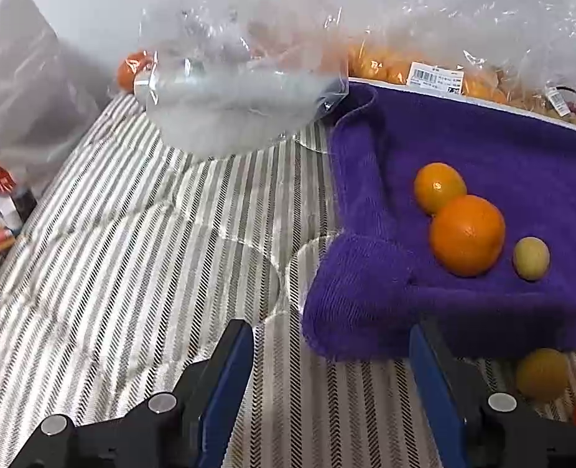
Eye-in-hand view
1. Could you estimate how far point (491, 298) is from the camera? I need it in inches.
About 5.7 in from the camera.
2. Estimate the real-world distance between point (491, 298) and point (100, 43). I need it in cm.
It's about 51.6 cm.
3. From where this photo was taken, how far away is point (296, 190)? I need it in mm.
Roughly 249 mm from the viewpoint.
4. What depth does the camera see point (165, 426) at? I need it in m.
0.075 m.
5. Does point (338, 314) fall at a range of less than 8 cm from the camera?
No.
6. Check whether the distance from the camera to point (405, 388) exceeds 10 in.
No.
